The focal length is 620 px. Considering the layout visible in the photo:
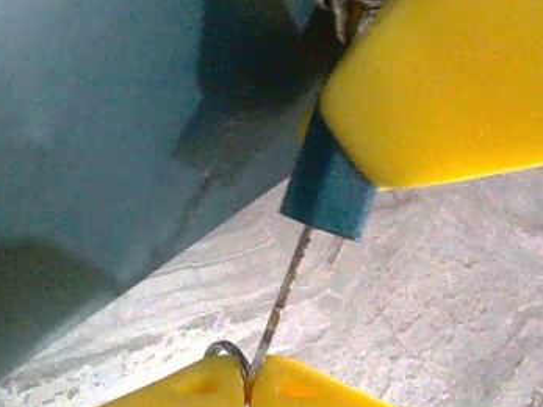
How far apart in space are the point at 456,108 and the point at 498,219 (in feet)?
0.958

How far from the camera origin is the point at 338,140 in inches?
2.88

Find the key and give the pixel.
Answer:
[277,306]

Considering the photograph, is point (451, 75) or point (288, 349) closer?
point (451, 75)

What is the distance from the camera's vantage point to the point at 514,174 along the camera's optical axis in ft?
1.255

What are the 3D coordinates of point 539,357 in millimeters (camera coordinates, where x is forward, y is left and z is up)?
(302, -125, -72)

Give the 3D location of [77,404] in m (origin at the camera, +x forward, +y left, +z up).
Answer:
(0.139, 0.044, -0.045)

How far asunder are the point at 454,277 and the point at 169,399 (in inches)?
8.81

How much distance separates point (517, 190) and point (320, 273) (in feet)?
0.678

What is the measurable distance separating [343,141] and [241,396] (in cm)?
3.4

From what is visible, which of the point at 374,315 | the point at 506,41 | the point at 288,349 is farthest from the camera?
the point at 374,315

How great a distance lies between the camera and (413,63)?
0.210ft

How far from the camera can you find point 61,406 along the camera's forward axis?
137 mm

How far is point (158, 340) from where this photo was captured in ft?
0.528

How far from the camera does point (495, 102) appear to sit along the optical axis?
0.062 m

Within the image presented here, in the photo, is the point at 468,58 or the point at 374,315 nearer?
the point at 468,58

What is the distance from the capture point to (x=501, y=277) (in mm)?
311

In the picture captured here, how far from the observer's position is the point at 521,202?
0.371 metres
